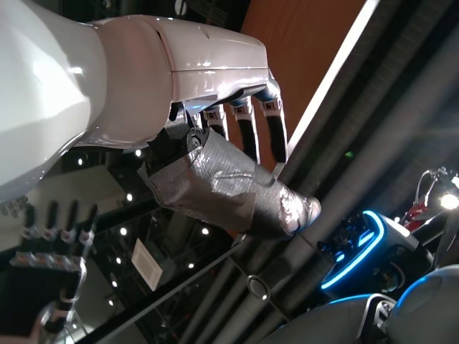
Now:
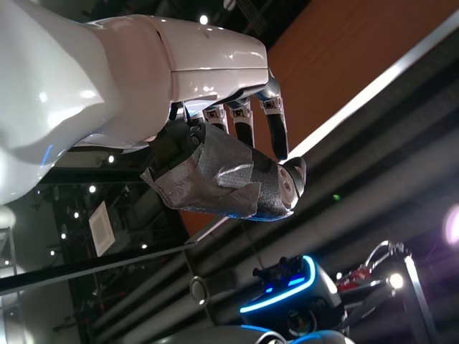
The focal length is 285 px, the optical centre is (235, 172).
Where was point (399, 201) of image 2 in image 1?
[419, 129]
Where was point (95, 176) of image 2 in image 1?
[121, 216]
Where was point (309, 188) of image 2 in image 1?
[323, 152]
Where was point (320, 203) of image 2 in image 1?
[341, 162]
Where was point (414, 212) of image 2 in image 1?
[438, 134]
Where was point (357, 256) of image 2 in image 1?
[396, 198]
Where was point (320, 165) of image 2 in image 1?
[327, 126]
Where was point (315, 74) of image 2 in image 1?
[296, 32]
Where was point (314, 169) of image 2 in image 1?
[323, 131]
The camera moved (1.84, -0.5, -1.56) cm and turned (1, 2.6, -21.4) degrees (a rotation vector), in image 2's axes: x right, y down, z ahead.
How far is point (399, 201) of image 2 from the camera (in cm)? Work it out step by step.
Match in image 1: (419, 129)
Lens distortion: small
Corrected for the turn = (419, 129) rotated by (-1, -2.6, 21.4) degrees = (403, 201)
Shift in x = 403 - 399 = 4 px, too small to triangulate
Depth by eye ~ 191.9 cm
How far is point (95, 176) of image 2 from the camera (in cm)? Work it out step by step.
Match in image 1: (121, 216)
Lens distortion: small
Corrected for the turn = (121, 216) rotated by (-1, -2.6, 21.4) degrees = (96, 174)
Shift in y = 174 - 176 = -2 px, too small to triangulate
Depth by eye ~ 74.3 cm
